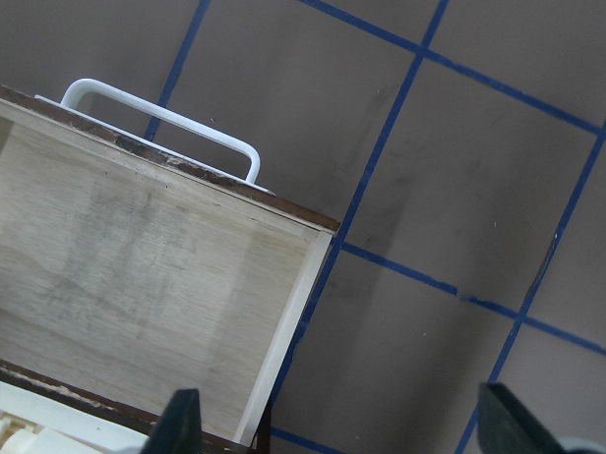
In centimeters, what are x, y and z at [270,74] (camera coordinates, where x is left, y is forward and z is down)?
(3.7, 50.8, -17.1)

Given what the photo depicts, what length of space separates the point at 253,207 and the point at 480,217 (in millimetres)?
298

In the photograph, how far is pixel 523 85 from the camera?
20.44 inches

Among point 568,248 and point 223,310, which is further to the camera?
point 568,248

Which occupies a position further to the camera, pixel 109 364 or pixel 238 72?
pixel 238 72

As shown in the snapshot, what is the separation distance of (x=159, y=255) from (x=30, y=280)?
0.367ft

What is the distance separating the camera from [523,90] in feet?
1.705

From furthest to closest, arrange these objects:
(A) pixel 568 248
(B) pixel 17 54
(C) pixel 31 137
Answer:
(A) pixel 568 248
(B) pixel 17 54
(C) pixel 31 137

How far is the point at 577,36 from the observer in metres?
0.517

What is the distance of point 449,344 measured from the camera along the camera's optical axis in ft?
1.772

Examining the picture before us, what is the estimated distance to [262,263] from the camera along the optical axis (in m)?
0.413

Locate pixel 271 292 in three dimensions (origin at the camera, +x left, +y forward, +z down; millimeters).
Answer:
(29, 412, 59)

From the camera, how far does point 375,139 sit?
1.698 feet

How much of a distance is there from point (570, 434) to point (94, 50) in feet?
2.364

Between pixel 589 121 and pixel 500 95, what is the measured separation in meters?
0.112

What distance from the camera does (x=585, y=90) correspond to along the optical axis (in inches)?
20.58

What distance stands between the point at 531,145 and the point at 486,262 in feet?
0.477

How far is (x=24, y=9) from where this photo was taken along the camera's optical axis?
19.38 inches

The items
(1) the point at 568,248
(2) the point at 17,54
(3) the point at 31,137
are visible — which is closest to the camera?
(3) the point at 31,137

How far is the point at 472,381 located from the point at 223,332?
320 millimetres

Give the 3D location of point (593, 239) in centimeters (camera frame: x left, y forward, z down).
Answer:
(-34.6, 53.7, 1.5)

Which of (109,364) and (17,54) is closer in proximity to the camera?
(109,364)

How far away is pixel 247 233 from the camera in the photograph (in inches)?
16.23
